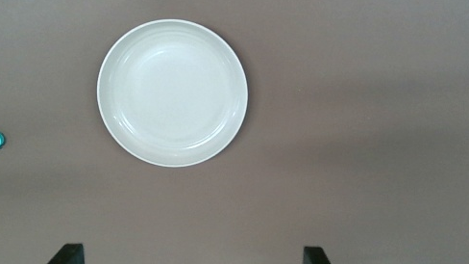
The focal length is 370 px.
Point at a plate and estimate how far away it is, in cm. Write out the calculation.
Pixel: (173, 81)
Edge pixels: (97, 92), (247, 92)
Apparent span = 247 − 97 = 150 px
Physical span ≈ 19.9 cm
Distance = focal length × physical span ÷ apparent span = 370 × 19.9 ÷ 150 = 49.1 cm
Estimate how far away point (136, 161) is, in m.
0.543
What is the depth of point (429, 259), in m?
0.584
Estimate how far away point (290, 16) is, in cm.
48.9
